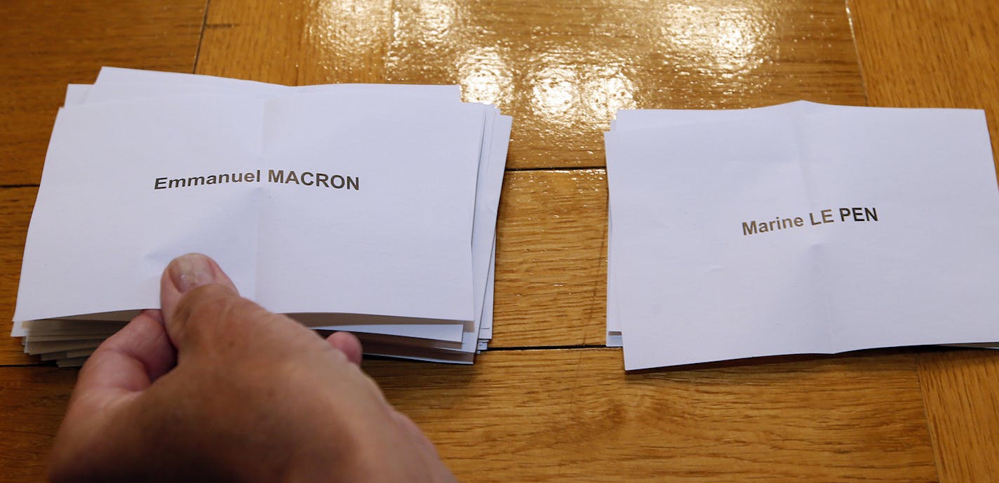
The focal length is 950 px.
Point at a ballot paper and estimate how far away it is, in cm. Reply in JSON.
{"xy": [269, 207], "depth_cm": 31.3}
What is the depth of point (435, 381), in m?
0.32
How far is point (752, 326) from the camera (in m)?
0.32
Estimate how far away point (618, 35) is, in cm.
36.3
